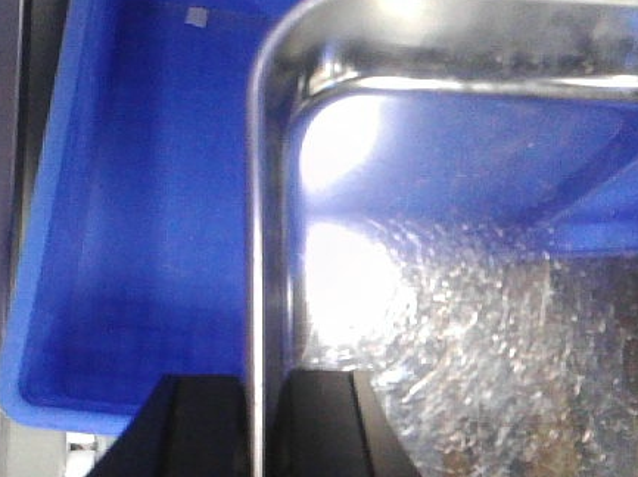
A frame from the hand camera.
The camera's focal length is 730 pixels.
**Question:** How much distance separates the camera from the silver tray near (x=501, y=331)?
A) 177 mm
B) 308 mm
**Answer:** A

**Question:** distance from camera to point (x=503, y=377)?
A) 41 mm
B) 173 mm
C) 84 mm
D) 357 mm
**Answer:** B

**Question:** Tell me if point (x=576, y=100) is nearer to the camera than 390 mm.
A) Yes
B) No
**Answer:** A

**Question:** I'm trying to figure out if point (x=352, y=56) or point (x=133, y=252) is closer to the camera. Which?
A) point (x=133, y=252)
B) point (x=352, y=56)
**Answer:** B

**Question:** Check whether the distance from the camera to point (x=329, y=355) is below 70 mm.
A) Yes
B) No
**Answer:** B

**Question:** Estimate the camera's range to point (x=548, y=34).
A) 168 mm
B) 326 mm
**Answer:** A

